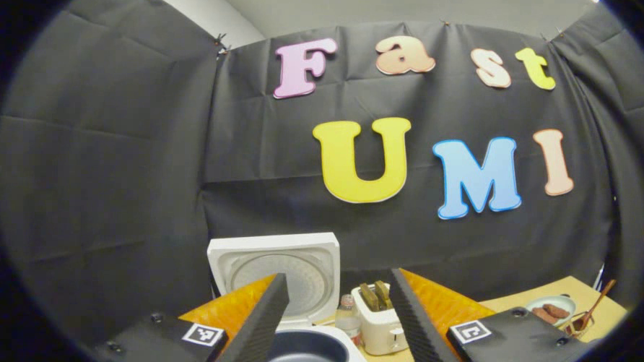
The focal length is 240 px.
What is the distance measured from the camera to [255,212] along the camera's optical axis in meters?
0.889

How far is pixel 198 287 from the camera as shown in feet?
2.620

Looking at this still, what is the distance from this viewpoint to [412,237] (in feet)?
2.441

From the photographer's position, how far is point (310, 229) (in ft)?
2.740

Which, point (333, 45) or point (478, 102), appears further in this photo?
point (333, 45)

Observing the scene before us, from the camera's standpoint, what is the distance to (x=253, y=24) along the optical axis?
7.236 feet

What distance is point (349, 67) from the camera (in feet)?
2.848

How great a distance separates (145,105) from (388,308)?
1125 mm

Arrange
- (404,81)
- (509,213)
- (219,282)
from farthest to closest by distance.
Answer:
(404,81) → (509,213) → (219,282)

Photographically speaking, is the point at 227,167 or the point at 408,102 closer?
the point at 408,102

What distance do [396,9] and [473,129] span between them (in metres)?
2.163

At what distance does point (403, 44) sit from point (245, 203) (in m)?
1.049

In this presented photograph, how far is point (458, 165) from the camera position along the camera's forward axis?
0.713 metres

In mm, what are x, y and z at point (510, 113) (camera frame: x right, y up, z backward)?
(759, 308, -659)

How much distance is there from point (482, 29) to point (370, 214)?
1.198 m

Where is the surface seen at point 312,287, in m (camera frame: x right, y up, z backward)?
(-0.023, -0.253, -0.435)

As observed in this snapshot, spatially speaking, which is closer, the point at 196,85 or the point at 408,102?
the point at 408,102

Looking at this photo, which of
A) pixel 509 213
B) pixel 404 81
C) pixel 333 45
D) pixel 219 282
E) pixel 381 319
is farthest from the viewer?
pixel 333 45

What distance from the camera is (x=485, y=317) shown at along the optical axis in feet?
0.211

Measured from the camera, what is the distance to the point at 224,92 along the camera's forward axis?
1.021m

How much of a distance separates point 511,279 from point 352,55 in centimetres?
127.3

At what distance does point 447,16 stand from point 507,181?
7.748 ft

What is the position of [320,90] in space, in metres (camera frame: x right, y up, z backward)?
(-0.009, 0.424, -0.889)
